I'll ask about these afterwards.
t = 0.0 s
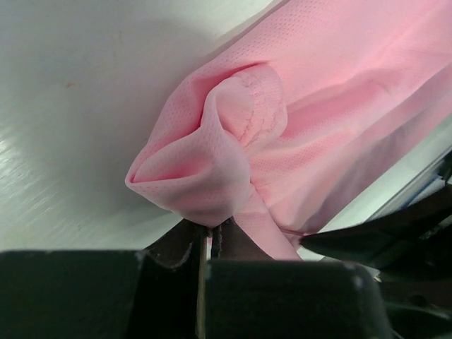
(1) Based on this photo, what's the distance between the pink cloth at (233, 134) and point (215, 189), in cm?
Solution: 2.4cm
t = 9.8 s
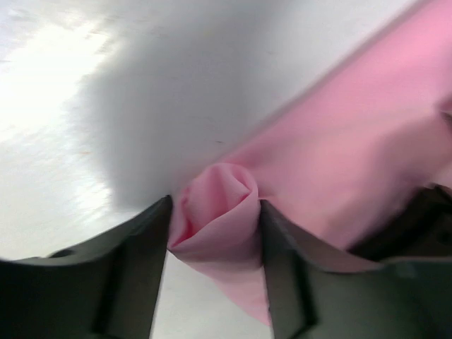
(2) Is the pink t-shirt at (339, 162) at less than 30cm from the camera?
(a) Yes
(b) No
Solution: (a) Yes
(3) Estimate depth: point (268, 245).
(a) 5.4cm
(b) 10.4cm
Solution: (b) 10.4cm
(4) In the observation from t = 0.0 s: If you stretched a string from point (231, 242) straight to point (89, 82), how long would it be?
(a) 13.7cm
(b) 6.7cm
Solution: (b) 6.7cm
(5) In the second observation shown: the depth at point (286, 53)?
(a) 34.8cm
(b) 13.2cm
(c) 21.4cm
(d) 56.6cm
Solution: (b) 13.2cm
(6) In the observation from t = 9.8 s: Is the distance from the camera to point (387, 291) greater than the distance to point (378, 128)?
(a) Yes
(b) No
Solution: (b) No
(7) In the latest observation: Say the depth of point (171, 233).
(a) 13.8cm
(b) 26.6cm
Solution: (a) 13.8cm
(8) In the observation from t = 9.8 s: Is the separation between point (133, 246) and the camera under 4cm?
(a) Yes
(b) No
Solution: (b) No
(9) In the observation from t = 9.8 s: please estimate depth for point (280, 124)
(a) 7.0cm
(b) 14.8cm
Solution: (b) 14.8cm
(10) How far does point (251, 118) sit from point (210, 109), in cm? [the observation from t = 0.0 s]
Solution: 2.0cm
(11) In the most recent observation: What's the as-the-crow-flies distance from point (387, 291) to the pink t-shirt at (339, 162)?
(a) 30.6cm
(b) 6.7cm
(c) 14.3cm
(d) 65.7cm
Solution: (c) 14.3cm
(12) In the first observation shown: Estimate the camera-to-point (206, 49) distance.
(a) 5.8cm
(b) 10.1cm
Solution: (b) 10.1cm
